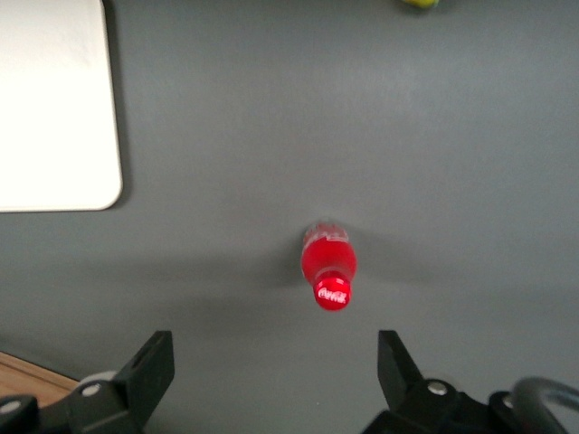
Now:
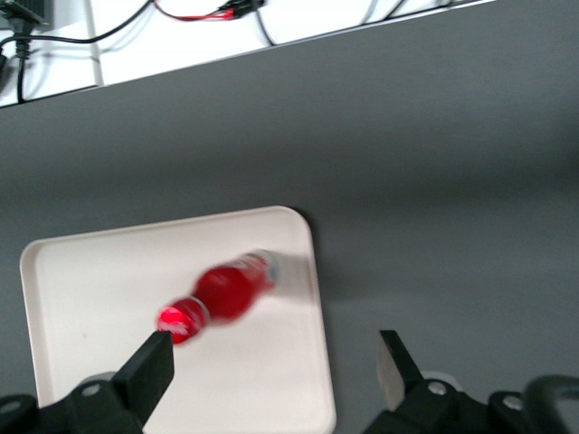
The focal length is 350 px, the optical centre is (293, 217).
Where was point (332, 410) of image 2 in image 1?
[122, 185]
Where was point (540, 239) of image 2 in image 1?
[312, 35]
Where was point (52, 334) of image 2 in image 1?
out of view
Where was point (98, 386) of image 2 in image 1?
on the gripper
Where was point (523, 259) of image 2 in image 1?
[296, 53]
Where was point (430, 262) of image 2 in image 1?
[216, 50]
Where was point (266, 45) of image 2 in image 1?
out of view
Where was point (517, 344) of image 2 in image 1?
[284, 131]
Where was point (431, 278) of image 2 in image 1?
[216, 65]
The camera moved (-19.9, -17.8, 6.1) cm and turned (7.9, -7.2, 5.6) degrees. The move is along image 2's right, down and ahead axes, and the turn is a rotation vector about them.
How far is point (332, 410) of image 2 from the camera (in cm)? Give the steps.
In image 1: (122, 185)
Lens distortion: small
Corrected for the turn = (122, 185) rotated by (-7.9, 7.2, -5.6) degrees = (174, 248)
Parallax in y = 248 - 410 = -162 px
Pixels from centre = 248 - 217 = 31 px
Depth = (focal length · move down - pixels from centre · move ahead) / parallax = (350 · (-17.8) - 31 · 6.1) / (-162) = (-6230 - 189.1) / (-162) = -6419.1 / (-162) = 39.6 cm
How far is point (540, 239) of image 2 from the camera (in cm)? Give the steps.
In image 1: (312, 35)
Lens distortion: small
Corrected for the turn = (312, 35) rotated by (-7.9, 7.2, -5.6) degrees = (339, 88)
Parallax in x = 339 - 540 = -201 px
Pixels from centre = 339 - 293 = 46 px
Depth = (focal length · move right - pixels from centre · move ahead) / parallax = (350 · (-19.9) - 46 · 6.1) / (-201) = (-6965 - 280.6) / (-201) = -7245.6 / (-201) = 36.0 cm
